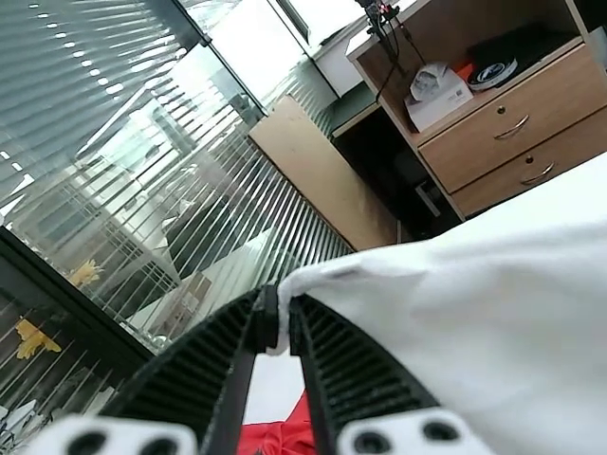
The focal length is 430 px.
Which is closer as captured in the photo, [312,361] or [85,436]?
[85,436]

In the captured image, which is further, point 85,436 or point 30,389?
point 30,389

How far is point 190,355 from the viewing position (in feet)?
0.309

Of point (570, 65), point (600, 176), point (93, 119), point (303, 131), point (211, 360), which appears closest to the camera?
point (211, 360)

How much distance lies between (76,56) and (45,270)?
582 millimetres

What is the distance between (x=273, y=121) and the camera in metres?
1.683

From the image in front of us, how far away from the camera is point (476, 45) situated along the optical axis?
163.5 centimetres

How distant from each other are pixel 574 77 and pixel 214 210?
1.118 meters

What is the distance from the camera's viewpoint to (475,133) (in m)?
1.459

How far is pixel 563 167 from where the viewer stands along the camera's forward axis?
141.0 cm

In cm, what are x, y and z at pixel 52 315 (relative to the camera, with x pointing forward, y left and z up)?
(61.5, 35.8, -12.4)

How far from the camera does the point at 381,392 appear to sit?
0.084 meters

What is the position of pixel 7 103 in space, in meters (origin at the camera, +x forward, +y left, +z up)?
(0.764, 0.529, 0.222)

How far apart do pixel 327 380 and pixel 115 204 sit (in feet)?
2.947

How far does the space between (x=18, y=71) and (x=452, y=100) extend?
127.9 cm

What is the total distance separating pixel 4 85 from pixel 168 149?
0.395m

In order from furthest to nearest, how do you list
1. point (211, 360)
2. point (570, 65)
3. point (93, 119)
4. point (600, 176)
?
point (570, 65) > point (93, 119) > point (600, 176) > point (211, 360)

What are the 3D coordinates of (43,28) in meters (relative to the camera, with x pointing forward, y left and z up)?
(0.907, 0.552, 0.423)

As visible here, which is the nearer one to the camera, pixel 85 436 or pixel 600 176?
pixel 85 436

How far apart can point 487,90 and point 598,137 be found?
36.8cm

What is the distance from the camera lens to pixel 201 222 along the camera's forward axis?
3.672ft

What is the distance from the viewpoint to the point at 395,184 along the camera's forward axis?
2354 millimetres

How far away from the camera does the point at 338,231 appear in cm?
182.7
